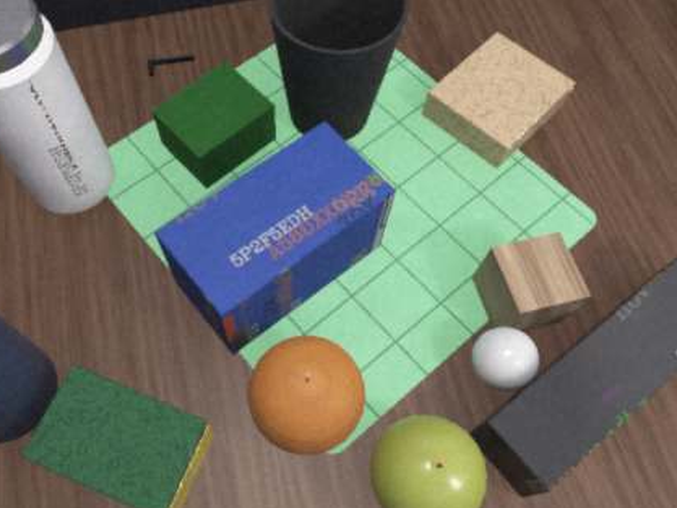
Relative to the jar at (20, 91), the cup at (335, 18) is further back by 13.1 cm.
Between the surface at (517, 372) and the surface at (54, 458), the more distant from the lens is the surface at (517, 372).
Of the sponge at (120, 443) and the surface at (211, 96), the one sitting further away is the surface at (211, 96).
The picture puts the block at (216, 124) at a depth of 41.5 cm.
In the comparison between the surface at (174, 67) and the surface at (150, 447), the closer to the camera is the surface at (150, 447).
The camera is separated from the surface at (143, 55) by 49.0 cm.
